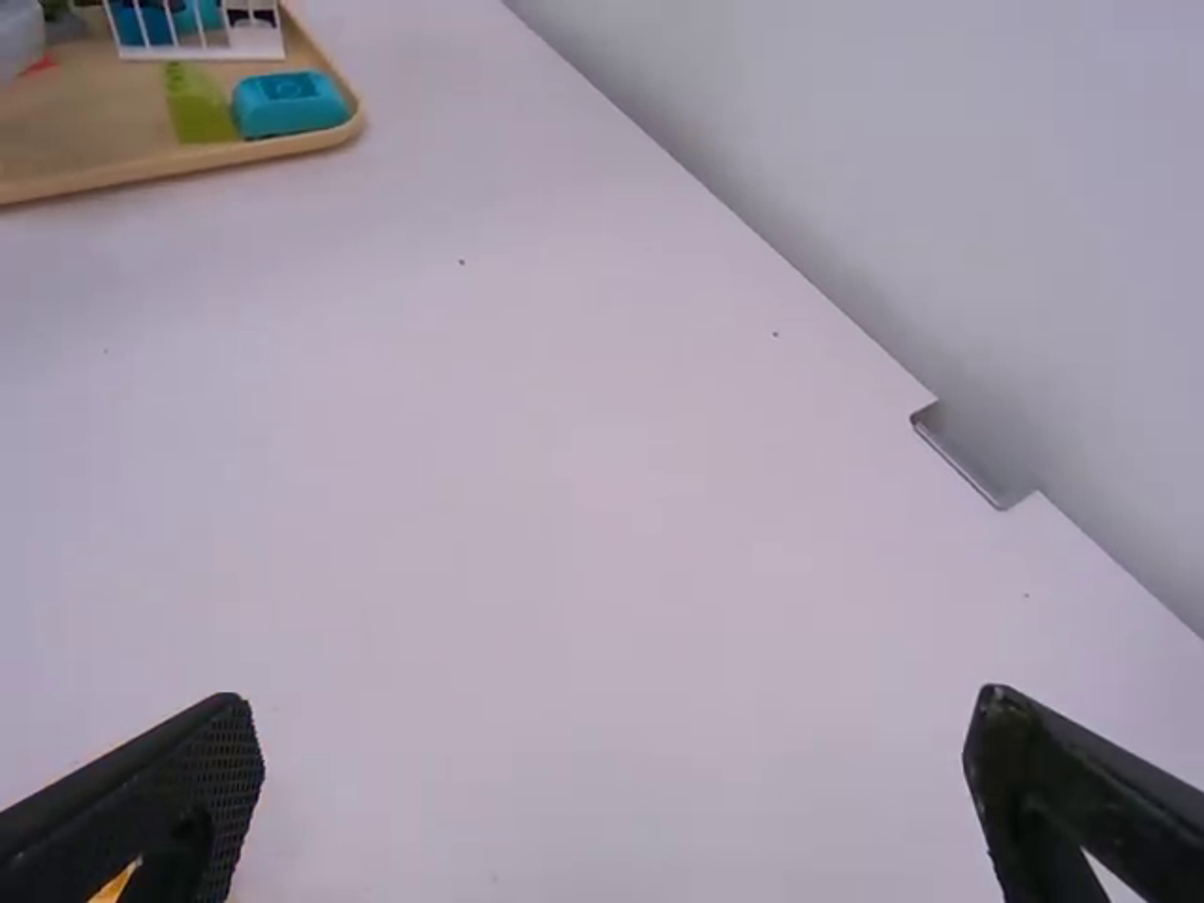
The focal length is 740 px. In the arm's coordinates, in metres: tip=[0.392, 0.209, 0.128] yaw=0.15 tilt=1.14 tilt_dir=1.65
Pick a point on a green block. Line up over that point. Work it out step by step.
Green block: at (198, 104)
Spot straight below the gripper: below the picture
Offset right in the picture ~ -0.209 m
Offset up in the picture ~ 0.375 m
Picture right, in the arm's axes = (cos(yaw), sin(yaw)) = (cos(0.15), sin(0.15)) = (0.989, 0.149)
Picture up, in the arm's axes = (-sin(yaw), cos(yaw)) = (-0.149, 0.989)
Move = offset right * picture right + offset up * picture up = -0.209 * (0.989, 0.149) + 0.375 * (-0.149, 0.989) = (-0.263, 0.340) m
Target = tip + move = (0.392, 0.209) + (-0.263, 0.340) = (0.129, 0.549) m
Length of the move = sqrt((-0.263)**2 + 0.340**2) = 0.430 m
Lined up before the move (within 0.02 m)? 0.430 >= 0.02, so no
